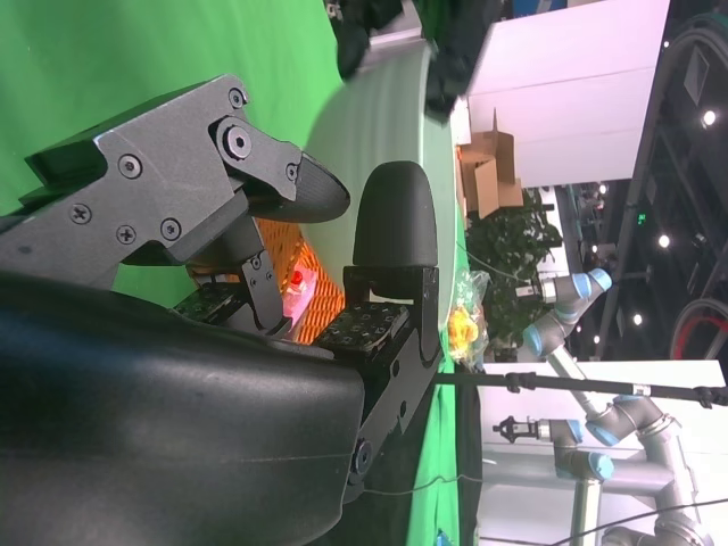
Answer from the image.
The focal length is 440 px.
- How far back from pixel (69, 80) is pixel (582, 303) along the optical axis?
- about 1.04 meters
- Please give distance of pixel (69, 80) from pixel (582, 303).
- about 1.34 meters
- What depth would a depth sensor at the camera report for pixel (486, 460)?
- about 1.63 meters
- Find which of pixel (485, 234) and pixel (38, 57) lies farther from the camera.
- pixel (485, 234)
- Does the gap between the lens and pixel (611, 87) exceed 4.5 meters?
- no
